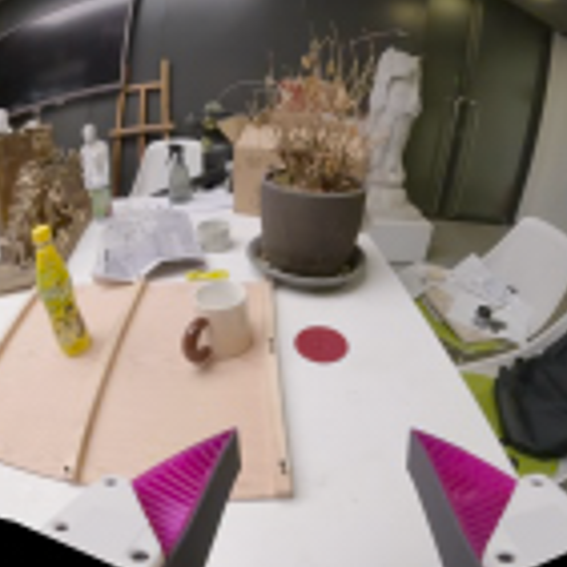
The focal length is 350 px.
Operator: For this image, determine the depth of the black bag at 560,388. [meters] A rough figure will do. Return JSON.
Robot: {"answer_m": 0.67}
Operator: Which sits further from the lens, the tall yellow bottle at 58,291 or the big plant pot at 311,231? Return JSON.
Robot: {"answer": "big plant pot"}
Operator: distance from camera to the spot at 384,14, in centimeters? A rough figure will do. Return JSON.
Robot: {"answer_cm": 211}
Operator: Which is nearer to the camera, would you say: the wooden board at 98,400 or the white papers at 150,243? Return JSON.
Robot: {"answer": "wooden board"}
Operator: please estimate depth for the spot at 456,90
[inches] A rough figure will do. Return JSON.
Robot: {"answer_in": 104}
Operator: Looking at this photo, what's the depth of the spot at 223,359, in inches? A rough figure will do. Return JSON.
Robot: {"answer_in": 21}
